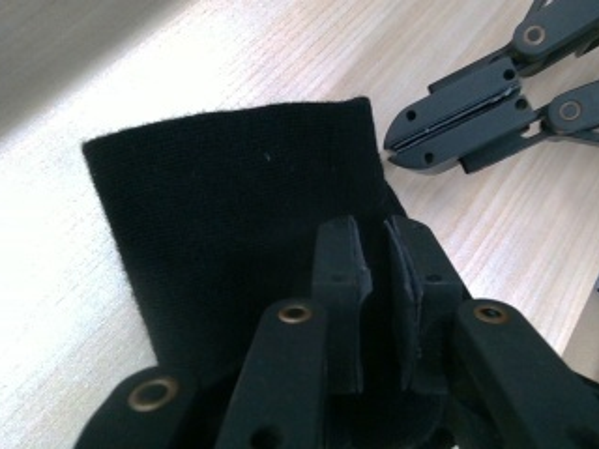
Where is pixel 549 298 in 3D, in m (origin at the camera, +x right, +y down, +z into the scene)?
(0.101, 0.030, 0.156)

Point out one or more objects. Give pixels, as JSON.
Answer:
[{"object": "floppy black cloth", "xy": [234, 225]}]

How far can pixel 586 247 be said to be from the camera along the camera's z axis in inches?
6.51

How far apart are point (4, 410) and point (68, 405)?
1.3 centimetres

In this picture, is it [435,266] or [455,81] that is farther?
[455,81]

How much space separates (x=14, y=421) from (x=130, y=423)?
73 mm

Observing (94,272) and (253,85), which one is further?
(253,85)

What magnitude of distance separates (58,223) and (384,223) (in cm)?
8.6

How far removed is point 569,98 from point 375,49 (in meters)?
0.074

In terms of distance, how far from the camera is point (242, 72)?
0.438ft

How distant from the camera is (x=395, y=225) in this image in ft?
0.306

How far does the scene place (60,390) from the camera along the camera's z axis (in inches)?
4.23

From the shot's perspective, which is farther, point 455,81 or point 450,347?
point 455,81

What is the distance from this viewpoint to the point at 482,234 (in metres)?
0.151

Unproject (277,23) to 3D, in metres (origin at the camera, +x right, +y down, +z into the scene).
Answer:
(-0.007, -0.069, 0.140)

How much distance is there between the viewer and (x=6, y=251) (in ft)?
0.355

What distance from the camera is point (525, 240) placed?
157 mm

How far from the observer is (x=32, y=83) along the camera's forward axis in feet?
0.379
